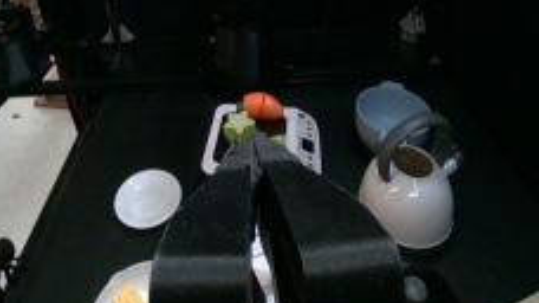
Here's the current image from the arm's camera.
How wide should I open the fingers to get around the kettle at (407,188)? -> 0.105 m
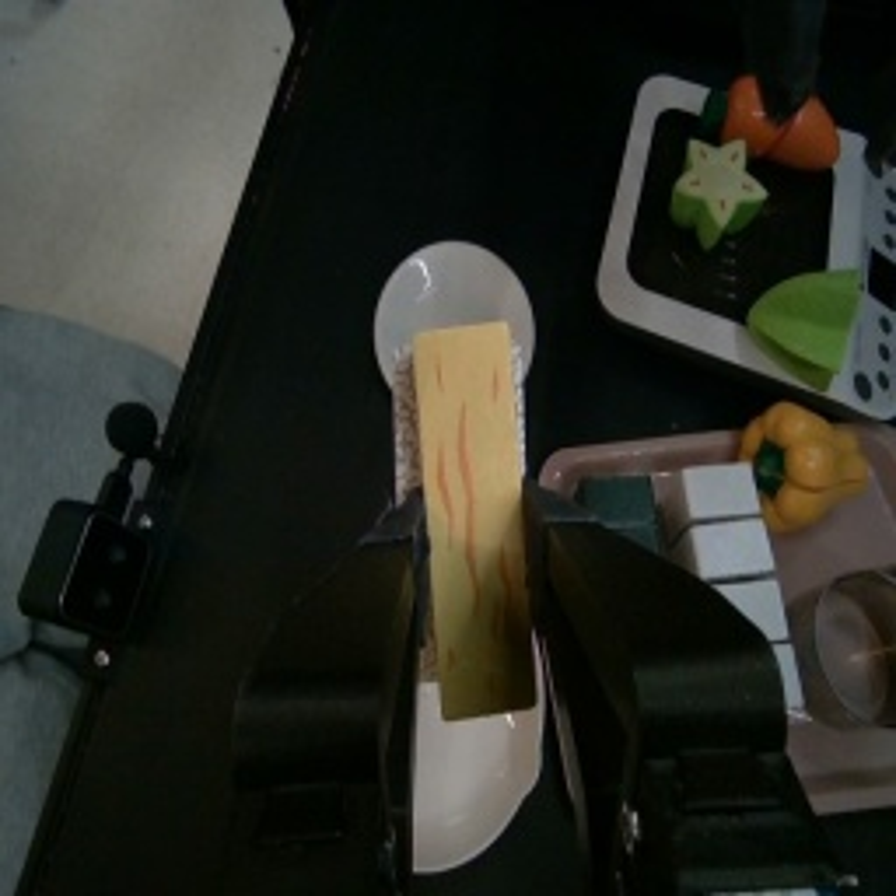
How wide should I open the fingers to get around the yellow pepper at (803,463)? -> 0.055 m
